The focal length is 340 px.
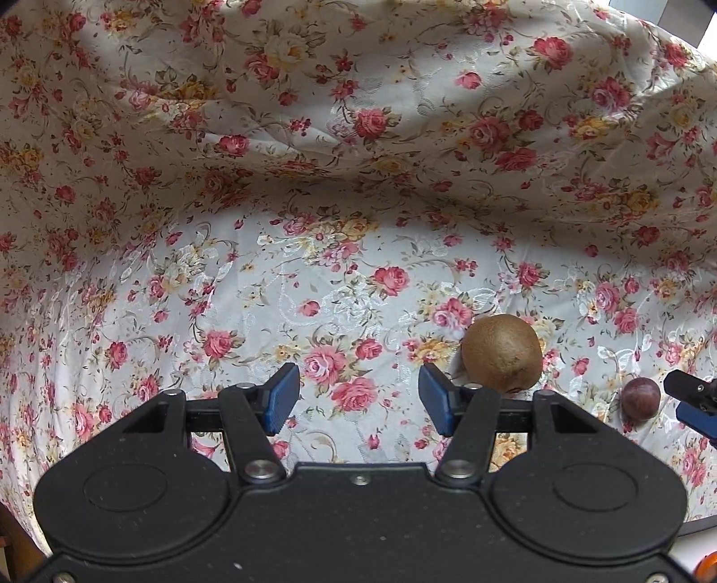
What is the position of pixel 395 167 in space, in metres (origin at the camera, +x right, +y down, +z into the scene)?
(0.026, -0.098, 0.251)

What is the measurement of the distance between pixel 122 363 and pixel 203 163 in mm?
191

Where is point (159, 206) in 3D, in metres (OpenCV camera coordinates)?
(-0.206, -0.087, 0.288)

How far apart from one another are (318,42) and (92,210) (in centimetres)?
29.6

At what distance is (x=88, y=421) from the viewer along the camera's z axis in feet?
0.665

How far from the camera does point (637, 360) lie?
0.697 ft

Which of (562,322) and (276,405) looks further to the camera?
(562,322)

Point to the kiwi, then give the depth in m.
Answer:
(502, 351), 0.186 m

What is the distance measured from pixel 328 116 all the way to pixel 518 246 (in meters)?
0.180

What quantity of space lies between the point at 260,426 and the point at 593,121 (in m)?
0.248

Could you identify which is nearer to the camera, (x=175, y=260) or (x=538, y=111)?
(x=538, y=111)

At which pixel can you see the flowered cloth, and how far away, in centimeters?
(314,278), 25.1 centimeters

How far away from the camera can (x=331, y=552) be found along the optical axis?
0.040 m

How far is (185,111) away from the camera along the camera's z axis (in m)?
0.201

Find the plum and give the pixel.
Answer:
(641, 398)

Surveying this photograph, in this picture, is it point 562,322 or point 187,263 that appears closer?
point 562,322

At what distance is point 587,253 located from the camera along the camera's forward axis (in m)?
0.246

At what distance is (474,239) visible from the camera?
0.259 meters

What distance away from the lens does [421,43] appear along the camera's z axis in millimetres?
171

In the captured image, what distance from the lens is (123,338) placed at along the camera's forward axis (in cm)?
24.0
